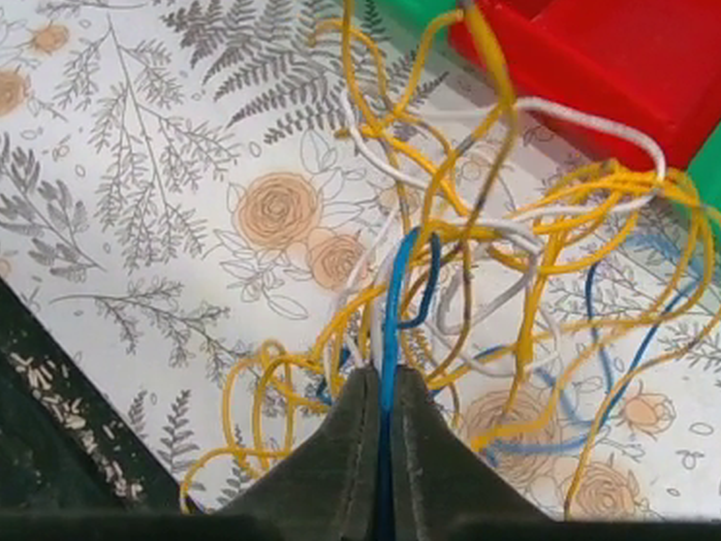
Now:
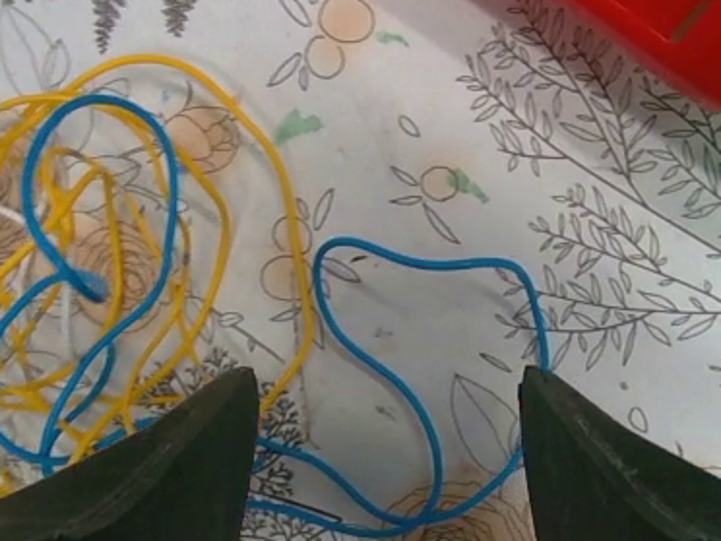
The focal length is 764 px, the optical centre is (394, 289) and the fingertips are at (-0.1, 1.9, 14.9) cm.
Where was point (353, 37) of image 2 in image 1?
[487, 164]
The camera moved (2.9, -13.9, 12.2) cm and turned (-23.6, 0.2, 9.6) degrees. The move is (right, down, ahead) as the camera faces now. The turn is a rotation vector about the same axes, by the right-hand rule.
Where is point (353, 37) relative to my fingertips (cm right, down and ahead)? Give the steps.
In image 1: (487, 164)
Lens distortion: small
Corrected for the turn = (487, 164) rotated by (23.6, -0.2, -9.6) degrees = (445, -221)
Shift in y = -221 - 37 = -258 px
Pixels from centre = -221 - 289 = -510 px
Depth = (focal length · move down - pixels from centre · move ahead) / shift = (764 · (-13.9) - (-510) · 12.2) / (-258) = (-10619.6 - (-6222)) / (-258) = -4397.6 / (-258) = 17.0 cm
Right of the camera = (x - centre x) · depth / focal length = (353 - 394) · 17.0 / 764 = -0.9 cm
Down from the camera = (y - centre y) · depth / focal length = (37 - 289) · 17.0 / 764 = -5.6 cm
Offset = (right, down, depth) - fingertips = (-0.9, -5.6, 17.0) - (-0.1, 1.9, 14.9) = (-0.8, -7.5, 2.1) cm
Would the fingertips close on that exact spot? no
